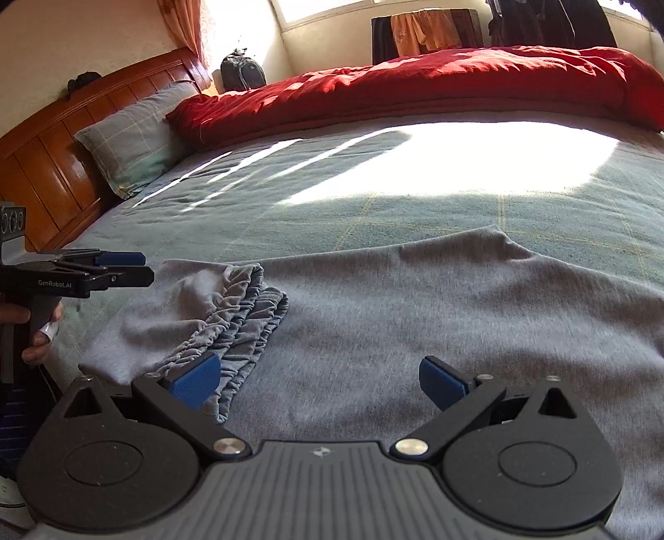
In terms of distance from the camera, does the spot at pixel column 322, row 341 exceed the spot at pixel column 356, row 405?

yes

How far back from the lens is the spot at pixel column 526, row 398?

7.0 cm

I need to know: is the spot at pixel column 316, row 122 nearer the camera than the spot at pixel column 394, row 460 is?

no

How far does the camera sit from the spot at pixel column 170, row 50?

116.1 cm

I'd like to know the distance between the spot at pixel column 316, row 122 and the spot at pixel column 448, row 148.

47.7 cm

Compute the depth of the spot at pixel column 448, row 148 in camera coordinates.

44.6 cm

